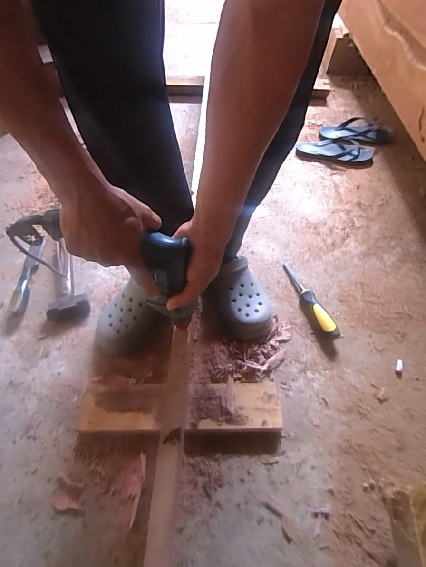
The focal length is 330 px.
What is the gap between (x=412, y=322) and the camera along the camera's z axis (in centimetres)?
76.0

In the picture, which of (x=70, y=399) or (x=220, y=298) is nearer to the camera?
(x=70, y=399)

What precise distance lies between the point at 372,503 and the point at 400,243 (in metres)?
0.639

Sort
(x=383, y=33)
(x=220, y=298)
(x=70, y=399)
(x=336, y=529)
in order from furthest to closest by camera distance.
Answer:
(x=383, y=33), (x=220, y=298), (x=70, y=399), (x=336, y=529)

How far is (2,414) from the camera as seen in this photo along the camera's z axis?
0.621 metres

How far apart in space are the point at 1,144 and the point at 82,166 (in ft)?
3.593

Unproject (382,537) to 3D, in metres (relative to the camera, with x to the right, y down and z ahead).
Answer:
(0.270, 0.404, 0.527)

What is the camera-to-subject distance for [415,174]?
1093 millimetres

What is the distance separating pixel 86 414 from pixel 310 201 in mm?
827

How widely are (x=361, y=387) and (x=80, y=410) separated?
555 millimetres

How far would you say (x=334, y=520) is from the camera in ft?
1.777

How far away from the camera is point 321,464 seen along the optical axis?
0.588 meters

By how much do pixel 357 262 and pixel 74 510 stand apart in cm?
80.6

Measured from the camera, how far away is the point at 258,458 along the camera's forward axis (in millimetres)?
589

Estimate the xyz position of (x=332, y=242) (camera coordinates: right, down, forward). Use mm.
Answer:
(328, -113, 908)

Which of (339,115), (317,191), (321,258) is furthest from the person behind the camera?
(339,115)

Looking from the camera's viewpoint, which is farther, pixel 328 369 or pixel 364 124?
pixel 364 124

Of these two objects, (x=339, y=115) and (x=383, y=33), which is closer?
(x=383, y=33)

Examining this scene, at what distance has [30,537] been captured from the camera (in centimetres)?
51.7

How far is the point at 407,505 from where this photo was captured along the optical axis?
46.5 cm

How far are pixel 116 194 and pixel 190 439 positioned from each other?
0.448 metres

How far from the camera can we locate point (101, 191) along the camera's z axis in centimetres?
34.8

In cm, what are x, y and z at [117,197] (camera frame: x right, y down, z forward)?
(-10.6, -9.5, 36.5)
